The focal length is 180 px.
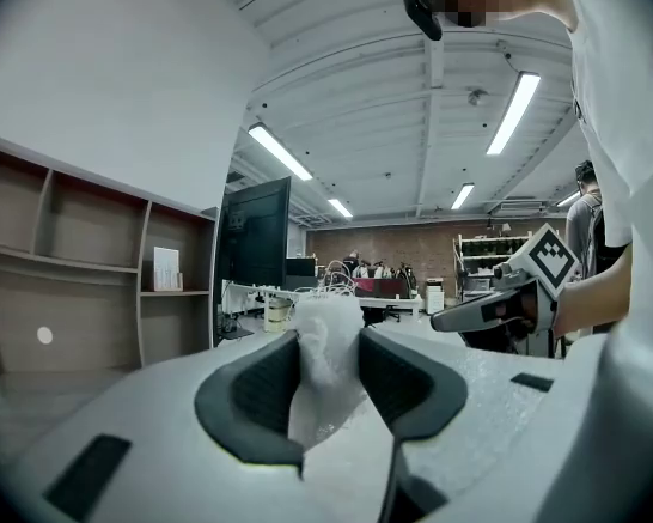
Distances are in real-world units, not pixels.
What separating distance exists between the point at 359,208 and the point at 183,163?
4.467 m

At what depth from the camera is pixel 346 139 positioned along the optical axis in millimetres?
2176

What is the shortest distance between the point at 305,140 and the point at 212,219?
2.236 metres

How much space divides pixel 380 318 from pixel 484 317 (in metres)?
2.546

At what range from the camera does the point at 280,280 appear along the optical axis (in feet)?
3.474

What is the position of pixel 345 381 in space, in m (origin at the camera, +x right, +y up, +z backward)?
(0.011, -0.069, -0.096)

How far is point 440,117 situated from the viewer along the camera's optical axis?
157.0cm

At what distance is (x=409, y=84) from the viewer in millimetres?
1211

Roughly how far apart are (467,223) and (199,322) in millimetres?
5827

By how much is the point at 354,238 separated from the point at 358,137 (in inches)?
131.99

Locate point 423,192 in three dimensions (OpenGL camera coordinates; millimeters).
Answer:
(1971, 1365, -3210)

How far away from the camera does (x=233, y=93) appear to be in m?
0.699

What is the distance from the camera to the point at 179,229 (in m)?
0.593

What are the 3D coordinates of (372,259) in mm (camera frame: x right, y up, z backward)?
(1314, 58, -5075)

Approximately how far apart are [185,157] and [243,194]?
0.667 m

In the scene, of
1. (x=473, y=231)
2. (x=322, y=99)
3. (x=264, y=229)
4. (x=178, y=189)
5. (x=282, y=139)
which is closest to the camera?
(x=178, y=189)

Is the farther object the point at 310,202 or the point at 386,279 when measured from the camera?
the point at 310,202

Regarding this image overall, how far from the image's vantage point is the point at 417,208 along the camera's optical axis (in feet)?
13.263

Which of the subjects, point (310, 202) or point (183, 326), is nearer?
point (183, 326)

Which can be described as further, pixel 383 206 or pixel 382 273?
pixel 383 206

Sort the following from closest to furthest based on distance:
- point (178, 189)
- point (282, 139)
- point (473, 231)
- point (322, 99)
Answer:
1. point (178, 189)
2. point (322, 99)
3. point (282, 139)
4. point (473, 231)

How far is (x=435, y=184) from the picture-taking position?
3.188 metres

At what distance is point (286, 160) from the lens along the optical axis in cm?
202.4
